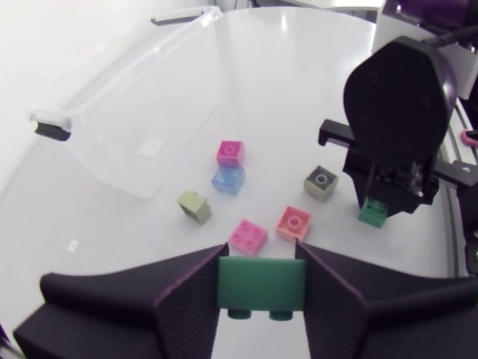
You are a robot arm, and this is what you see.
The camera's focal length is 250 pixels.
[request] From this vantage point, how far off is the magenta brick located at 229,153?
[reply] I'd estimate 34.2 cm.
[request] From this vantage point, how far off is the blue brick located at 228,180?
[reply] I'd estimate 31.2 cm.
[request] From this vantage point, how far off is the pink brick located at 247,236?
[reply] I'd estimate 26.8 cm.
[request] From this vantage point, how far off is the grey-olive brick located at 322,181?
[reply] I'd estimate 31.1 cm.
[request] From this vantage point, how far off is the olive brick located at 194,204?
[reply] I'd estimate 28.4 cm.
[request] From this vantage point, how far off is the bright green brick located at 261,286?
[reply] I'd estimate 8.9 cm.
